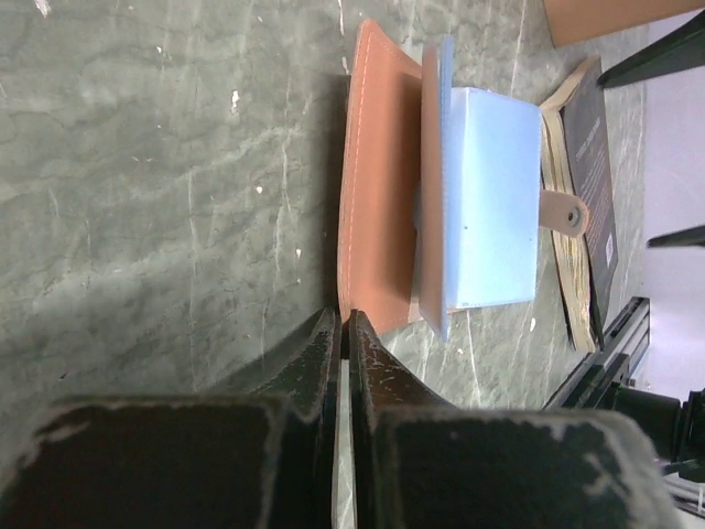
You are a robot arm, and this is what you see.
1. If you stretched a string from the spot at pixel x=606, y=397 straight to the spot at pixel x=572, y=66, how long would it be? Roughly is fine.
32 centimeters
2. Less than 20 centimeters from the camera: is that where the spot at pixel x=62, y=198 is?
yes
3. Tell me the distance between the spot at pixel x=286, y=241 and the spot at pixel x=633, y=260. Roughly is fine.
58 centimeters
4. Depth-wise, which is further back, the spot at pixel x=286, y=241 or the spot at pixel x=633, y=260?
the spot at pixel x=633, y=260
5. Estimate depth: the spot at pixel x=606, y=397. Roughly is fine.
44 centimeters
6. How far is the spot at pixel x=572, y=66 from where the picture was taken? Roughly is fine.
34 centimeters
